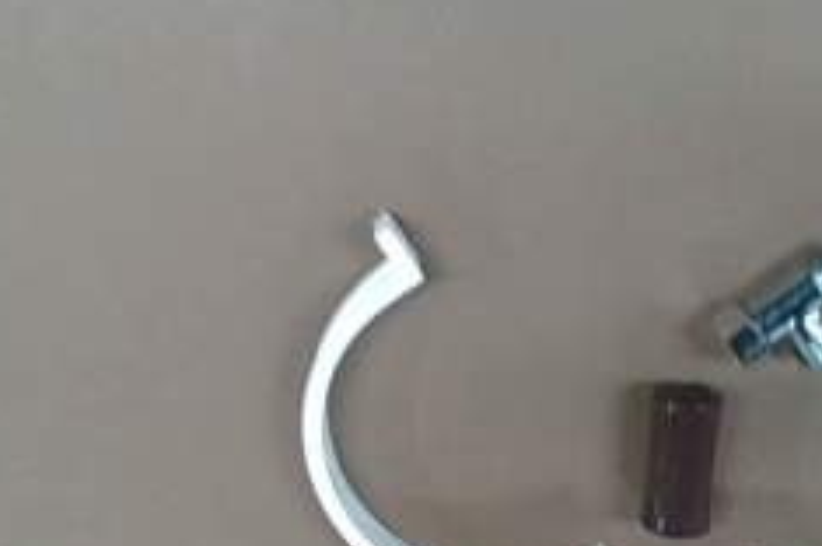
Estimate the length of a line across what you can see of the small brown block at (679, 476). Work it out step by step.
Actual size ≈ 6.5 cm
Edges: (674, 538), (687, 384)
Apparent size = √((687 − 674)² + (538 − 384)²) = 155 px
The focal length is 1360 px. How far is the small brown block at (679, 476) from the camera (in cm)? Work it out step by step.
Distance = focal length × actual size ÷ apparent size = 1360 × 6.5 ÷ 155 = 57.0 cm
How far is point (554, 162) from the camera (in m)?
0.548
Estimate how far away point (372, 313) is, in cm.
55.9
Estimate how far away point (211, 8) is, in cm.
53.6
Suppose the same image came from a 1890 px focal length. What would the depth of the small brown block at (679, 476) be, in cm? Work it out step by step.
Distance = focal length × actual size ÷ apparent size = 1890 × 6.5 ÷ 155 = 79.3 cm
